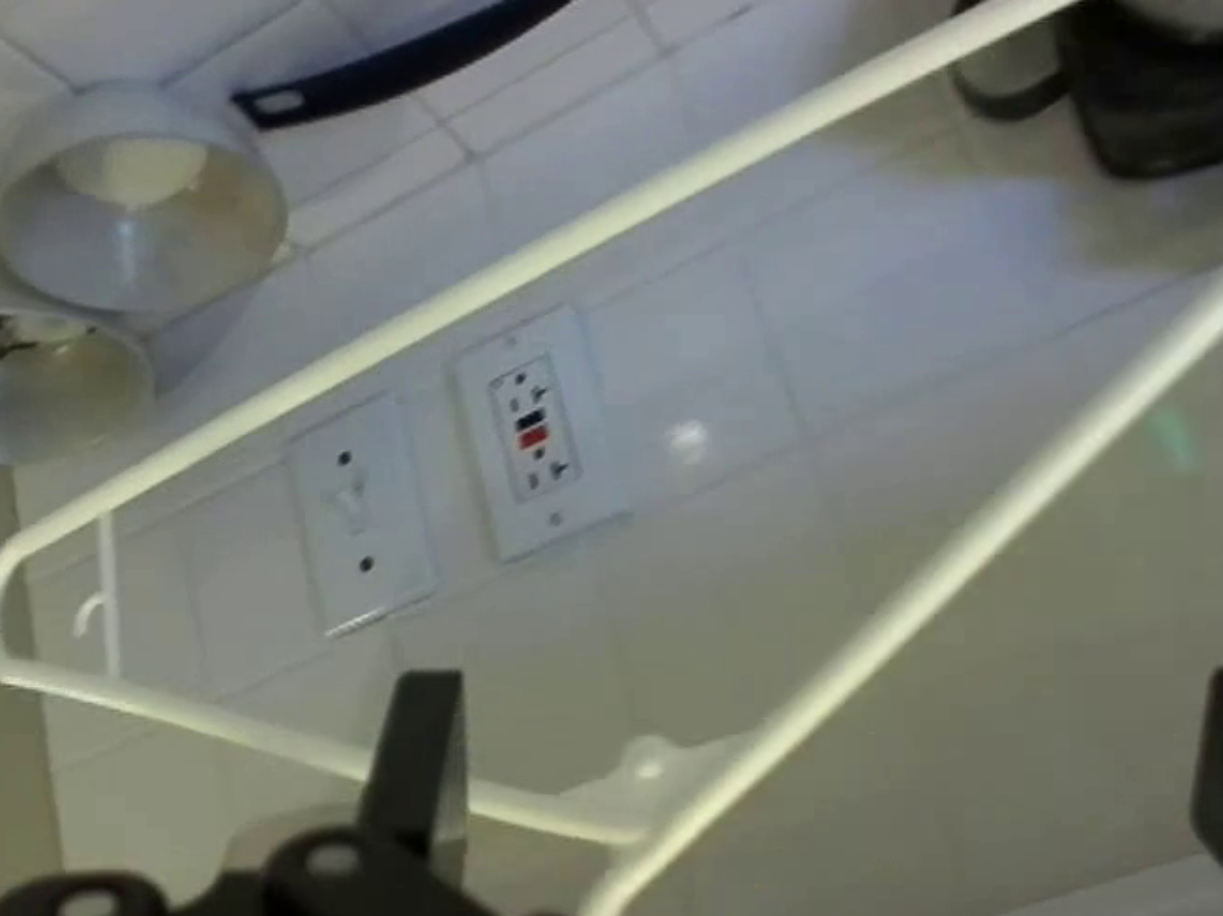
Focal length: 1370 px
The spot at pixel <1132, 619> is 34.8 cm above the work surface.
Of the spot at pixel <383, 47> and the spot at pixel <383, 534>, the spot at pixel <383, 534> is higher.
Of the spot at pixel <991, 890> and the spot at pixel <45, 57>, the spot at pixel <991, 890> is higher.
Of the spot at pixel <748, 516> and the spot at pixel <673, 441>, the spot at pixel <748, 516> is higher.
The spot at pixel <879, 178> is 12.4 cm above the work surface.
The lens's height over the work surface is 44.7 cm.
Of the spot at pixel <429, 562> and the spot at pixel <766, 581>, the spot at pixel <429, 562> is lower.
